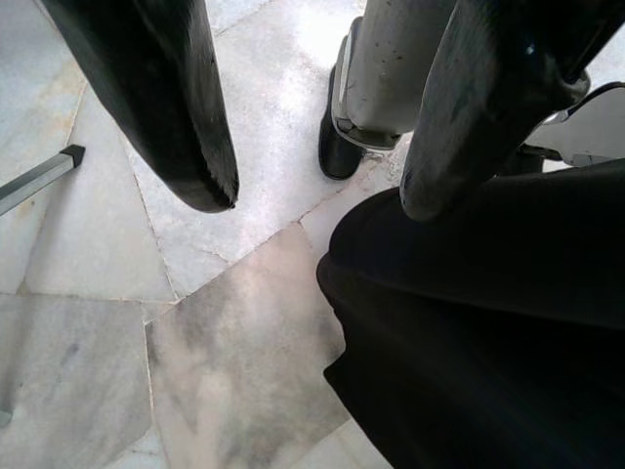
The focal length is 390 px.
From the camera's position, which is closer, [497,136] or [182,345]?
[497,136]

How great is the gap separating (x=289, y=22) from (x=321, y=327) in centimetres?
50.5

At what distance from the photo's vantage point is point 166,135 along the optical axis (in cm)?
6.3

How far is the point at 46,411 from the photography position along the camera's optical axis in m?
0.602

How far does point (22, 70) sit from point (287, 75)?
41.5 cm

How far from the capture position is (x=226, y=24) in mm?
639

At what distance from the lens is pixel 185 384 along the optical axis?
614mm

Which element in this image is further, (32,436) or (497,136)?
(32,436)

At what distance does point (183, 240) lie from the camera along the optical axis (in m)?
0.621

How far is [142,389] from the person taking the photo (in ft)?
2.000

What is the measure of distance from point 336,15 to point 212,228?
413mm

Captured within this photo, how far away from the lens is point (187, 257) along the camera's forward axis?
62.1 cm

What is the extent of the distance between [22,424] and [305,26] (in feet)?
2.538

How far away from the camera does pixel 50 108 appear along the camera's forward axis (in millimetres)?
612

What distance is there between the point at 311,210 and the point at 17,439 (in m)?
0.575

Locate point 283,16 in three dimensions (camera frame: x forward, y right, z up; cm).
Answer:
(64.7, -4.8, 37.3)

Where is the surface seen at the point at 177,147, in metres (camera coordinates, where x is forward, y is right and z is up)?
(0.065, -0.022, 0.015)

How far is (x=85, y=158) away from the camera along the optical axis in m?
0.613

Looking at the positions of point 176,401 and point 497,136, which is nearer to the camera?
point 497,136

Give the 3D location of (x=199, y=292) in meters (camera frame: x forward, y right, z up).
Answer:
(0.620, -0.178, -0.082)

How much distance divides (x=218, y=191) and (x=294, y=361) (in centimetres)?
58.2
